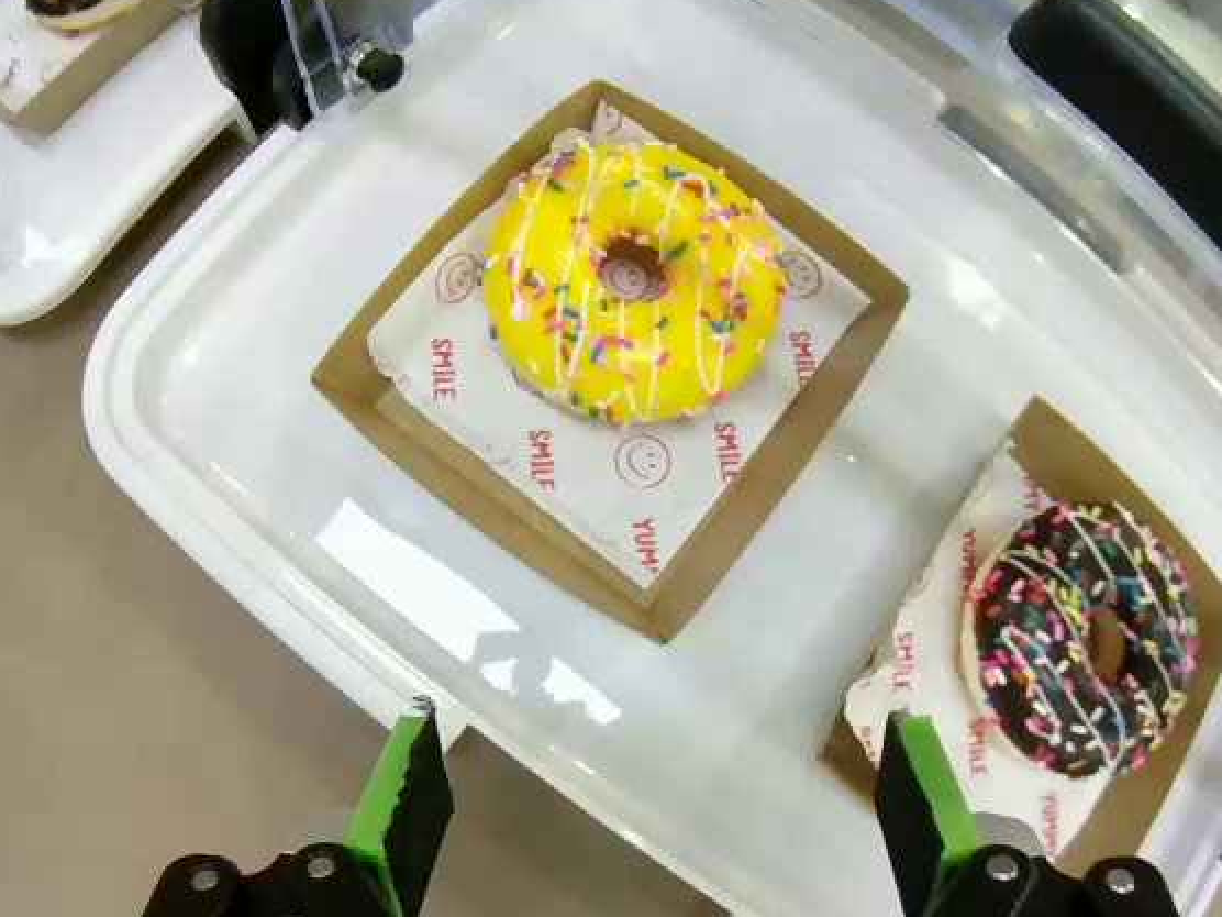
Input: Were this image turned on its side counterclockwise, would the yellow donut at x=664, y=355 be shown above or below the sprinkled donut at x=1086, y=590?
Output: below
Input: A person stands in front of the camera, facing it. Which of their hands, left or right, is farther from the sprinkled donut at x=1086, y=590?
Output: right
